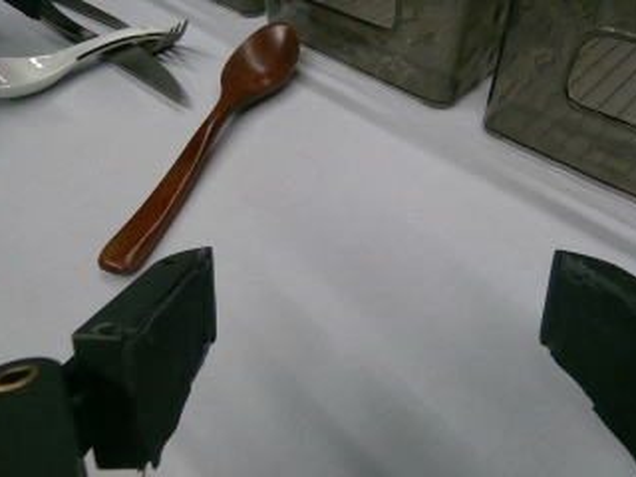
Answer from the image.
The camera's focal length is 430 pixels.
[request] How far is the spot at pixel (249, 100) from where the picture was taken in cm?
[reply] About 23.2 cm
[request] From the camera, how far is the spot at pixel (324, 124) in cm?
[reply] About 22.4 cm
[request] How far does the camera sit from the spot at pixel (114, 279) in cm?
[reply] About 17.2 cm
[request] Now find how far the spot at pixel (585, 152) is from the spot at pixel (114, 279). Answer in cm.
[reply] About 20.1 cm
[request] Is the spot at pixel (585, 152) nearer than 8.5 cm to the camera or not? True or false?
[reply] False
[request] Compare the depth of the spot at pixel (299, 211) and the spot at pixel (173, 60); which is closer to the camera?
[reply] The spot at pixel (299, 211)
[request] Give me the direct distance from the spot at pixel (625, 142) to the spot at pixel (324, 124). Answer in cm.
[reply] About 13.4 cm
